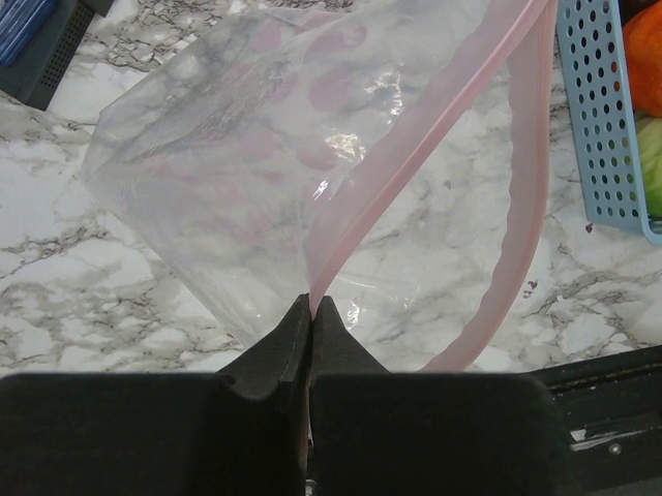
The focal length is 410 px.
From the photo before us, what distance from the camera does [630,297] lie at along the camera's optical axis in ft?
1.38

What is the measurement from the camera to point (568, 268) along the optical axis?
411mm

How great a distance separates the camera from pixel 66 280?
0.39 metres

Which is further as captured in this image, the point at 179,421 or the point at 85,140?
the point at 85,140

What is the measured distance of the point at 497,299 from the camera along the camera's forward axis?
410 millimetres

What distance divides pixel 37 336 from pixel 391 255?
1.182 feet

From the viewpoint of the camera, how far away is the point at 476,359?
0.42m

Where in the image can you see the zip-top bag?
(237, 154)

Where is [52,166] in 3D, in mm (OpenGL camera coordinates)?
(-264, 81, -375)

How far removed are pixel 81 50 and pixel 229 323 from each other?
0.28 meters

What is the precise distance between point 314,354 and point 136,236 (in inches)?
13.92

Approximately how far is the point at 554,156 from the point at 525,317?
6.47 inches

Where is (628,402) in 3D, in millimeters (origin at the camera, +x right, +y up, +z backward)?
(319, -162, -435)

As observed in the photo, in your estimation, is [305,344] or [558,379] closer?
[305,344]

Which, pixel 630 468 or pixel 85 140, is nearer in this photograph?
pixel 85 140

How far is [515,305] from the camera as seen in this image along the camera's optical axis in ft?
1.36

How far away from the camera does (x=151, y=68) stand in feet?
1.20

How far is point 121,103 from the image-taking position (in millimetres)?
369
